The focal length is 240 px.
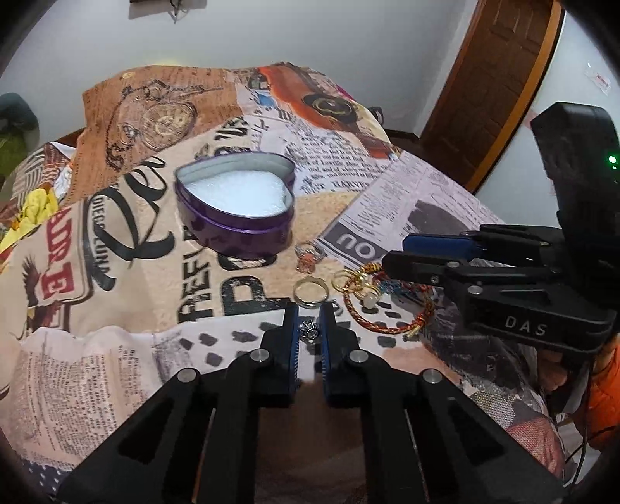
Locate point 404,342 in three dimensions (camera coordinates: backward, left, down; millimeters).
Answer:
(-121, -54, 53)

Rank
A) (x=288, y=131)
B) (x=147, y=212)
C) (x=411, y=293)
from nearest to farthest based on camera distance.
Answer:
(x=411, y=293)
(x=147, y=212)
(x=288, y=131)

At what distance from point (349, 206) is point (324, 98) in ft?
1.729

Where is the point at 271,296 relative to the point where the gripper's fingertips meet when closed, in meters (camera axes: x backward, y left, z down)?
(-0.006, 0.023, -0.007)

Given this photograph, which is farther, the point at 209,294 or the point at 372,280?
the point at 372,280

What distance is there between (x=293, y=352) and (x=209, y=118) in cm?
45.1

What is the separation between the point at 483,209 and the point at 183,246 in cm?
36.7

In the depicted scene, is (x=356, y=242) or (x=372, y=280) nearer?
(x=372, y=280)

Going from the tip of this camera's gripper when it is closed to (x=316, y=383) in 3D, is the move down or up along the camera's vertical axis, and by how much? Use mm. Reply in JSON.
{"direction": "down", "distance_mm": 30}

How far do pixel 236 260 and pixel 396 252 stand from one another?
0.104 meters

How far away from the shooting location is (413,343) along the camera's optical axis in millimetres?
121

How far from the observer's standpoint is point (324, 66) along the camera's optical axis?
118.6 cm

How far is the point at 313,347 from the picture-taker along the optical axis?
4.61 inches

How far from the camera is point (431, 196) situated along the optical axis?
0.853ft

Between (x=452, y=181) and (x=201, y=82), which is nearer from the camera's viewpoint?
(x=452, y=181)

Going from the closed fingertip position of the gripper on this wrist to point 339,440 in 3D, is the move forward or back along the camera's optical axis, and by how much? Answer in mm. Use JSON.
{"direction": "back", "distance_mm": 54}

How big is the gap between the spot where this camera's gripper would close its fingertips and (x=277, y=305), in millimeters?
19

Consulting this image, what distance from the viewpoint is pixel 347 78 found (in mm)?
1315

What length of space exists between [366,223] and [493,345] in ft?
0.475

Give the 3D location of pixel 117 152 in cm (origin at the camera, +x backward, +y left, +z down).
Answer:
(-31.7, 37.4, -18.7)

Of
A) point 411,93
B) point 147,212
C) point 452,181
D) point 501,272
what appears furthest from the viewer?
point 411,93

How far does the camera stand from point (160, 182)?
0.213 metres

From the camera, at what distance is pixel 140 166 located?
0.693 ft

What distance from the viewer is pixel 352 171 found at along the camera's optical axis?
0.263 metres

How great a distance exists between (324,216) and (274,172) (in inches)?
2.26

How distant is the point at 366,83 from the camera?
1.388m

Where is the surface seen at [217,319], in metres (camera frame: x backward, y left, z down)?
(-0.118, 0.050, 0.038)
